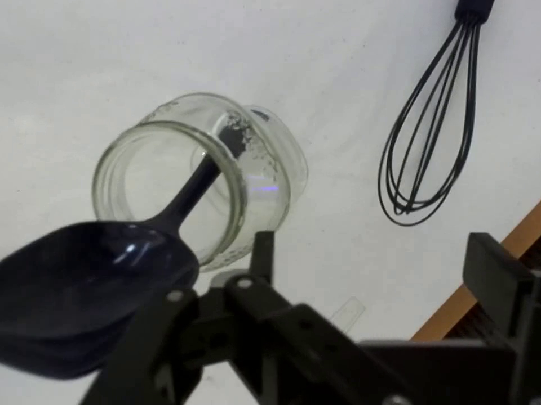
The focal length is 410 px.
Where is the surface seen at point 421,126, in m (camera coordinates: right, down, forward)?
(0.117, -0.059, 0.314)

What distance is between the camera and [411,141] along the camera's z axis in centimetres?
31.7

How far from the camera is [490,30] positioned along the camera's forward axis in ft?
0.965

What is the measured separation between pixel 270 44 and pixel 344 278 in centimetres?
20.0

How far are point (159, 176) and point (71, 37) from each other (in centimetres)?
13.4

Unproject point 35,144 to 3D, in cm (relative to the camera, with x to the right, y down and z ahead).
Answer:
(-20.4, -5.1, 37.5)

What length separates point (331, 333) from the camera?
9.0 centimetres

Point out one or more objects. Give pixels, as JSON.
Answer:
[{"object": "dark spoon-like utensil", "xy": [66, 281]}]

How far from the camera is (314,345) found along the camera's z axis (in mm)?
85

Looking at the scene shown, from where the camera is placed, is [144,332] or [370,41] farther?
[370,41]

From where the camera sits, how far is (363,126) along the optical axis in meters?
0.322

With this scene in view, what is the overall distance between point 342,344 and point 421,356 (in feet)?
0.063

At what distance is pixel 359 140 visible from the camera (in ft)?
1.066

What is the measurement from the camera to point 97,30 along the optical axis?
0.348 meters

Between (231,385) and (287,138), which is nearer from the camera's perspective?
(287,138)

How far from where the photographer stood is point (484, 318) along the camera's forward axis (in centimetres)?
38.4

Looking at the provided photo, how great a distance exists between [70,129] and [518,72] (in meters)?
0.362

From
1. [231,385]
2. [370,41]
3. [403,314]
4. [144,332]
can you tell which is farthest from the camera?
[231,385]
